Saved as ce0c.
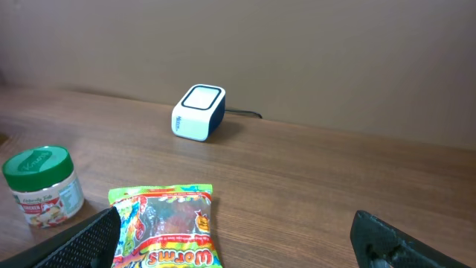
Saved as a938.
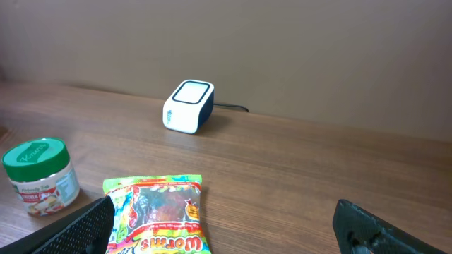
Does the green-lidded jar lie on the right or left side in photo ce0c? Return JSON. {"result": "left"}
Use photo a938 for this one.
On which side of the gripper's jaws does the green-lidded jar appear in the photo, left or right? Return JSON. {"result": "left"}
